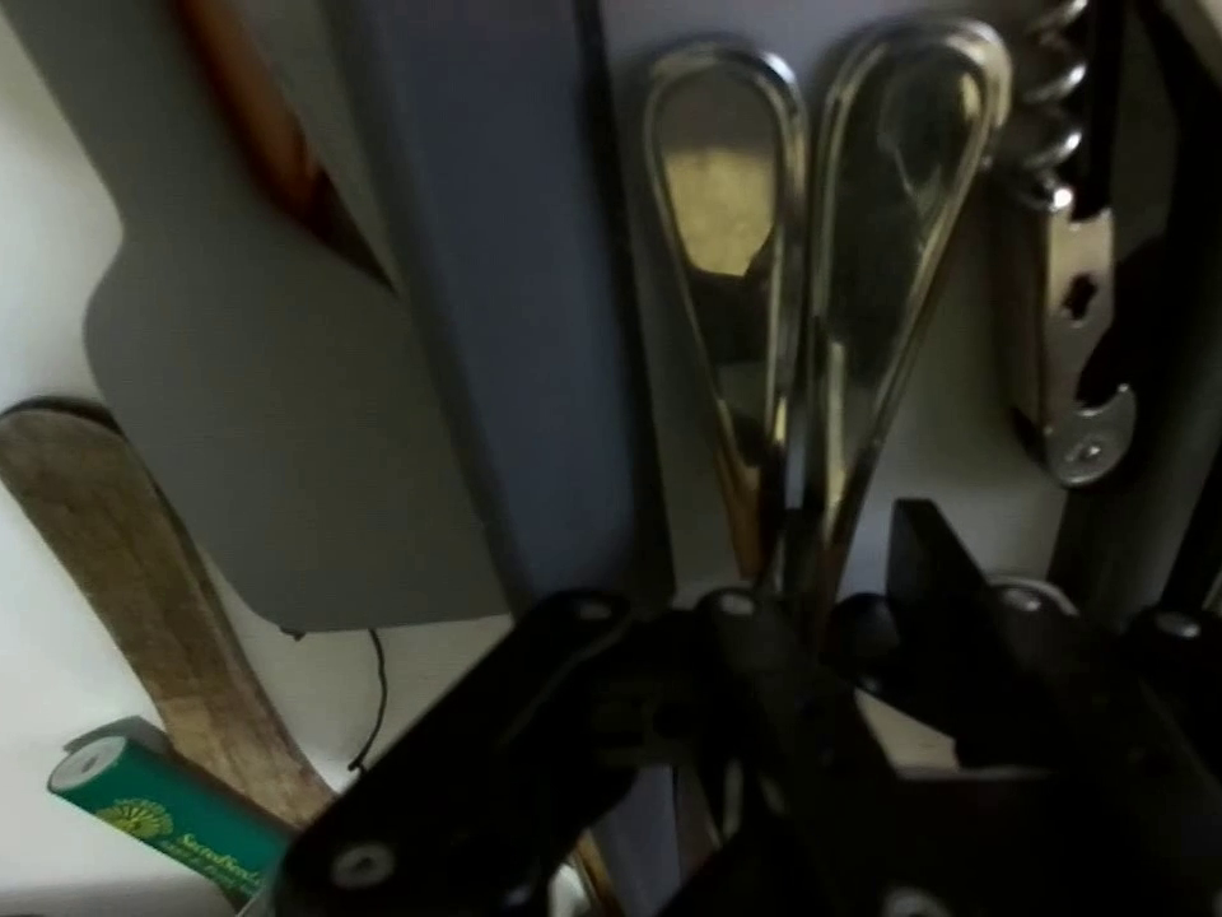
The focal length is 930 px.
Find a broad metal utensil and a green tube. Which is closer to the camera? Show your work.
Broad metal utensil: at (726, 122), depth ≈ 12.5 cm
Green tube: at (143, 791), depth ≈ 22.1 cm
Compare the depths: 12.5 < 22.1
Closer: broad metal utensil
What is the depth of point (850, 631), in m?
0.184
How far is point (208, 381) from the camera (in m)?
0.149
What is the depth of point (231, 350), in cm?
14.5
